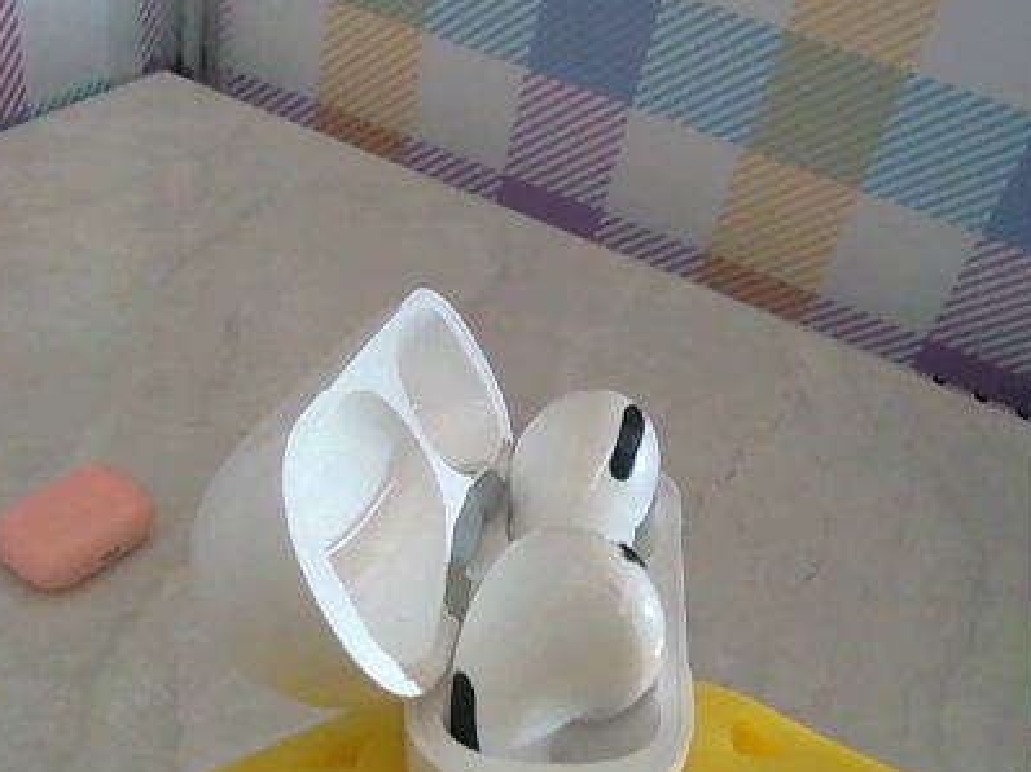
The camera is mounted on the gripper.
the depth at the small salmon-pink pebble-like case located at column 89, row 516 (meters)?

0.41

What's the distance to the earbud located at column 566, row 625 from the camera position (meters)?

0.07

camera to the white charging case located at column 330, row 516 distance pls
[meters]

0.07

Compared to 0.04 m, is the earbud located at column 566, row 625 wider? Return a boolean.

false

